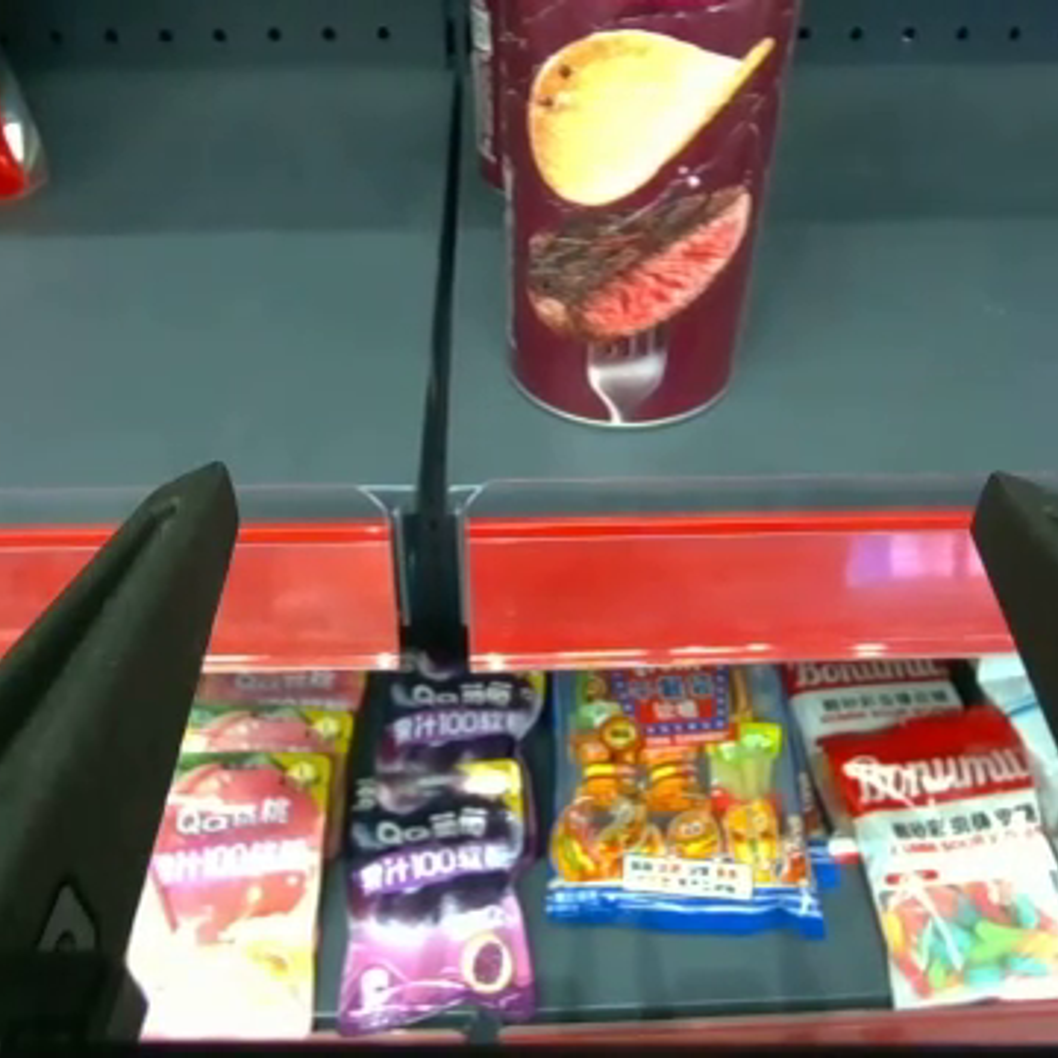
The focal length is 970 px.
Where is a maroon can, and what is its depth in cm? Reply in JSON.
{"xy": [642, 77], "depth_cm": 20.0}
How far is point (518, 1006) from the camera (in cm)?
54.4
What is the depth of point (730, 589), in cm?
24.7
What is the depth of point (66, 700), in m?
0.086
